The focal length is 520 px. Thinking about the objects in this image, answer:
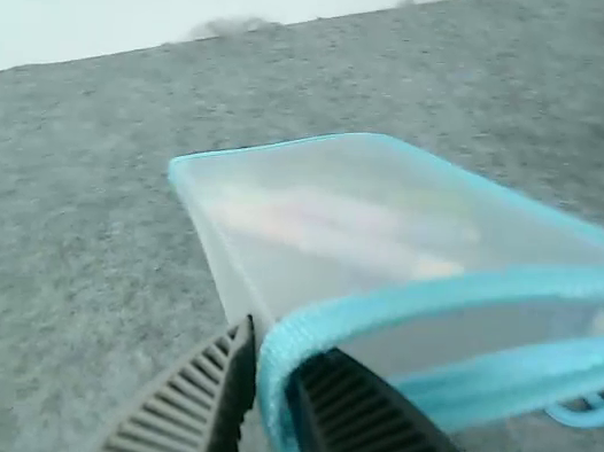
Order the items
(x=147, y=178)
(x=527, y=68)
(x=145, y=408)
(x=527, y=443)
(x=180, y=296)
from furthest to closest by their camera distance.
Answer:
1. (x=527, y=68)
2. (x=147, y=178)
3. (x=180, y=296)
4. (x=527, y=443)
5. (x=145, y=408)

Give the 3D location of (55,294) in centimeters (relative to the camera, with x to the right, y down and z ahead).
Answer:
(-11.9, 3.3, 25.4)

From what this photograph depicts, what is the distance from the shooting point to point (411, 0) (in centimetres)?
47.1

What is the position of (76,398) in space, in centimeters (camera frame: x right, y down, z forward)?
(-9.3, 7.1, 21.4)

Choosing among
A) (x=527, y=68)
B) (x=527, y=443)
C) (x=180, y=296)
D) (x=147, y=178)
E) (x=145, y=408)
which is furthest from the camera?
(x=527, y=68)

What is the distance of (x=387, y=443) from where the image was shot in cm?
8.3

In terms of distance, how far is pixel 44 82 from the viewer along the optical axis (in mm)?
394

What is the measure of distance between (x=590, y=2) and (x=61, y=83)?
43.2cm

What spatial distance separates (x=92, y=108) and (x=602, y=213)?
328 mm

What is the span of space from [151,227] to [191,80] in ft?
0.492

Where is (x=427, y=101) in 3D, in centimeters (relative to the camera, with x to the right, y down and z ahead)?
(8.6, -8.5, 35.6)

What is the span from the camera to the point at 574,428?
20.3 cm

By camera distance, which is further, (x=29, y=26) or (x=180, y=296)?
(x=29, y=26)

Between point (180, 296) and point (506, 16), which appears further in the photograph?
point (506, 16)

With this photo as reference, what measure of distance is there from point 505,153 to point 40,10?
34.9 centimetres

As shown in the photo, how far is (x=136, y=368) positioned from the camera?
0.729ft

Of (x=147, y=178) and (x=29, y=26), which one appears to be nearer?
(x=147, y=178)

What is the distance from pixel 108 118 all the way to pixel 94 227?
105 millimetres

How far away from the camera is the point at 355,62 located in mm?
396

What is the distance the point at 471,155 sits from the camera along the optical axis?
0.314 m

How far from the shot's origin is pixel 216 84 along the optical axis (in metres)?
0.383

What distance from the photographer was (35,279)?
26.1 centimetres

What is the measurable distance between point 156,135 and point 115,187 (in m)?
0.053
